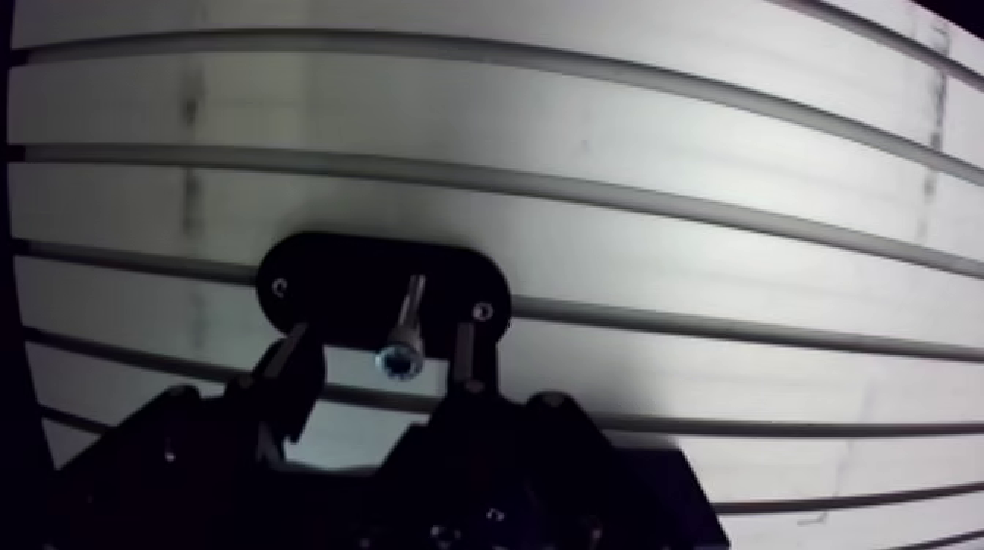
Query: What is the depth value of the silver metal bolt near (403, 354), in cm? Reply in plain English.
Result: About 17.8 centimetres.
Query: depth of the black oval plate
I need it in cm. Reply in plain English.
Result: It's 21.6 centimetres away.
